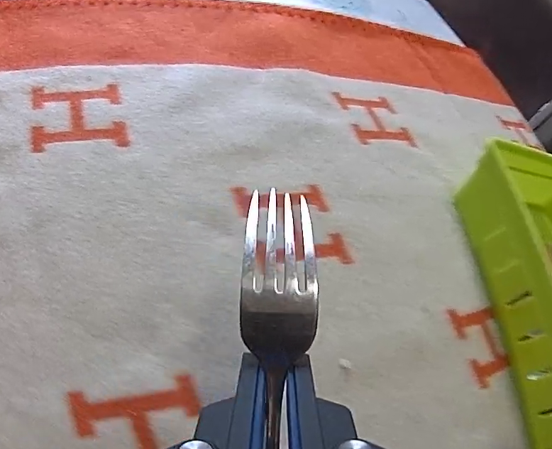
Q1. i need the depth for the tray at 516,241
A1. 20.0 centimetres, roughly.

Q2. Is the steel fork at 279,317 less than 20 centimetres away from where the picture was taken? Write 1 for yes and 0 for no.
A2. 1

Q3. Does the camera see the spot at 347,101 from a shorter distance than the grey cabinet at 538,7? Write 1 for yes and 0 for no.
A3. 1

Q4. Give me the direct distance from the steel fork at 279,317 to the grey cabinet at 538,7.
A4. I'd say 81.2 centimetres.

